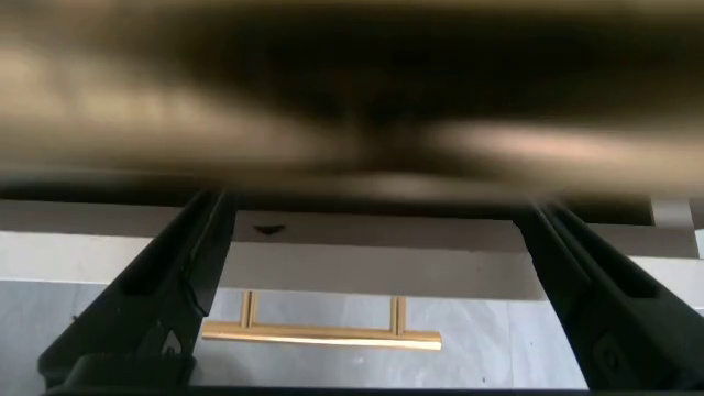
- The spot at pixel column 149, row 268 is how far from the camera in inches?
- roughly 3.5 inches
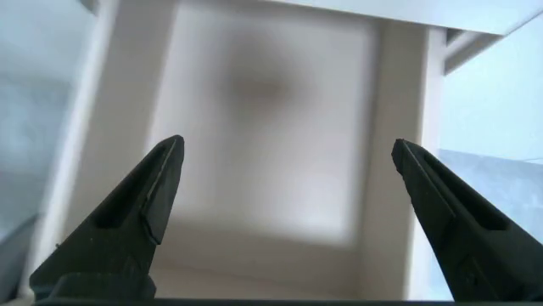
- The spot at pixel column 310, row 99 is how far from the camera in inches?
- roughly 16.1 inches
